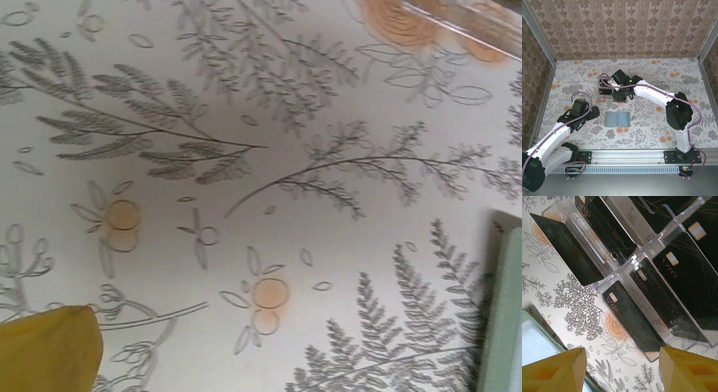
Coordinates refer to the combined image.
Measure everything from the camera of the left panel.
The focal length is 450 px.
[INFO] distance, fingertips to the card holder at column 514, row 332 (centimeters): 12
